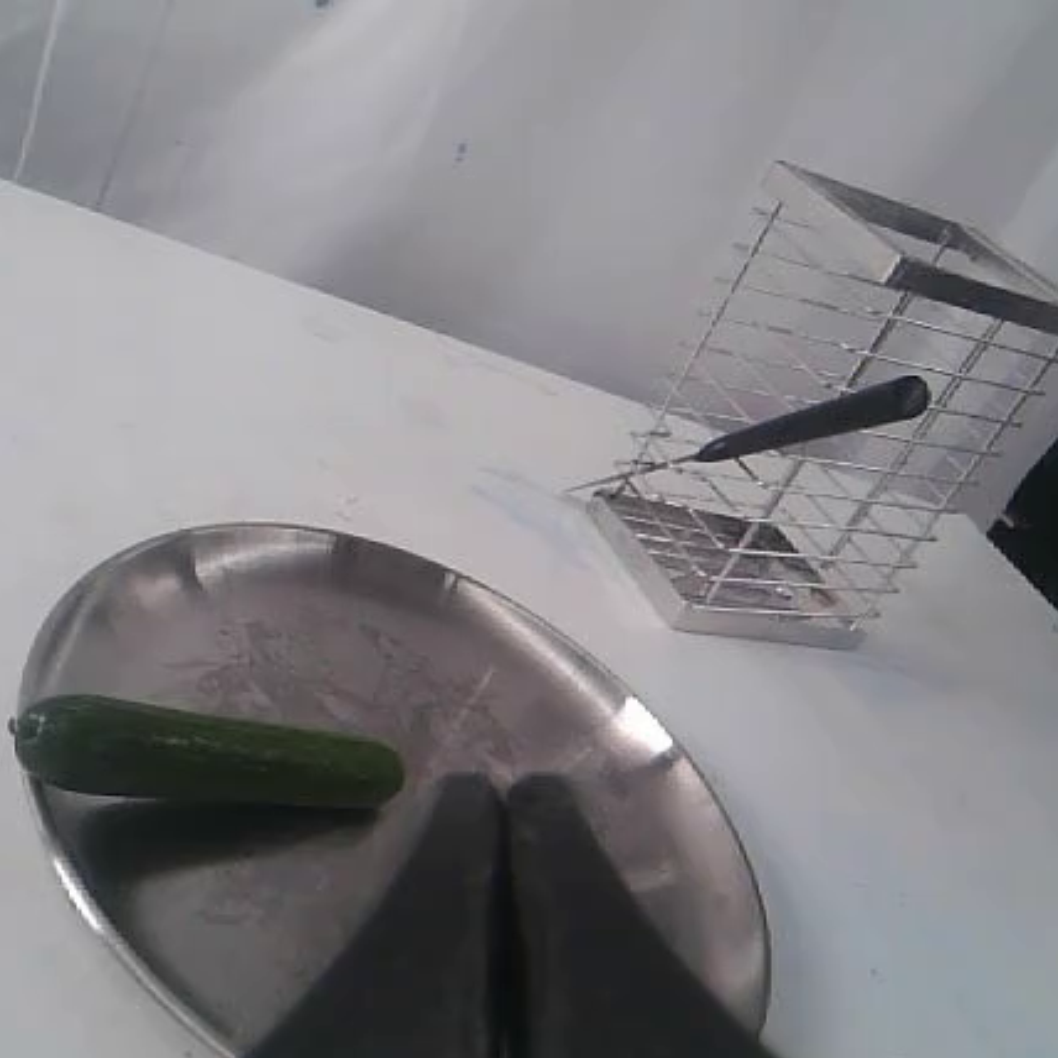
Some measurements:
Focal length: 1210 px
Which is at less depth: the dark green vegetable at x=208, y=755 or the round steel plate at x=678, y=819? Use a full sentence. -> Out of the dark green vegetable at x=208, y=755 and the round steel plate at x=678, y=819, closest to the camera is the dark green vegetable.
Let me know whether the dark green vegetable at x=208, y=755 exceeds 1 cm in width. Write 1 for yes and 0 for no. -> 1
What is the direct line distance between the dark green vegetable at x=208, y=755 and the round steel plate at x=678, y=819? No need to be exact. Use a full sentence. -> The straight-line distance between the dark green vegetable at x=208, y=755 and the round steel plate at x=678, y=819 is 18 cm.
